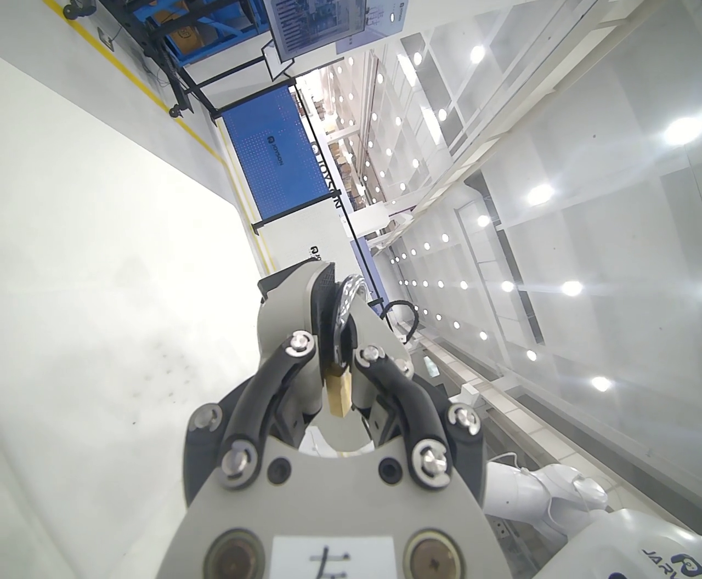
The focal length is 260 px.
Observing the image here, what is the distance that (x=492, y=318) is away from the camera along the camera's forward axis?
16.796ft

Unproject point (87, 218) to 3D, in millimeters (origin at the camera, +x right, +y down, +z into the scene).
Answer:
(-249, -70, 242)

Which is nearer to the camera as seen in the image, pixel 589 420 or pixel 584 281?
pixel 584 281

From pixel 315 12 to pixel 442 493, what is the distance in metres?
2.882

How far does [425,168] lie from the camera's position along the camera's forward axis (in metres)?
5.056

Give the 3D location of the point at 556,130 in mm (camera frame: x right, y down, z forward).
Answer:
(2764, -2042, 3155)

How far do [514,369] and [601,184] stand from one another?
136.58 inches

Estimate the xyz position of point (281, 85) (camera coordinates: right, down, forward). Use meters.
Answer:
(-0.745, -2.555, 3.178)

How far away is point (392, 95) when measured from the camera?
4.881m

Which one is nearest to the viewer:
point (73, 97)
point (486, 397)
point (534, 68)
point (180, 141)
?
point (73, 97)

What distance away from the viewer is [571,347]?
3.815 metres

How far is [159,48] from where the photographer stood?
184.5 cm

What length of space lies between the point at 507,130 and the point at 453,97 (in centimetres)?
101.4

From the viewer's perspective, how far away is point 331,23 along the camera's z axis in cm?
204.4

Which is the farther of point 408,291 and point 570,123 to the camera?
point 408,291

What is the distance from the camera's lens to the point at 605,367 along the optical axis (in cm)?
343.9

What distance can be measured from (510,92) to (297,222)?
325.9cm

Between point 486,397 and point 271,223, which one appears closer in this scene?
point 271,223

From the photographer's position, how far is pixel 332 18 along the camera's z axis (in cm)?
199.9

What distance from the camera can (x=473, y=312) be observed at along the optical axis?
220.44 inches

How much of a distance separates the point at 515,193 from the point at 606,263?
1555 mm

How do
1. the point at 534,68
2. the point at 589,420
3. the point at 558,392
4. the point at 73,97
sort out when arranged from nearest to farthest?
the point at 73,97 < the point at 534,68 < the point at 589,420 < the point at 558,392

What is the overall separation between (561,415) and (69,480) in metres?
5.877
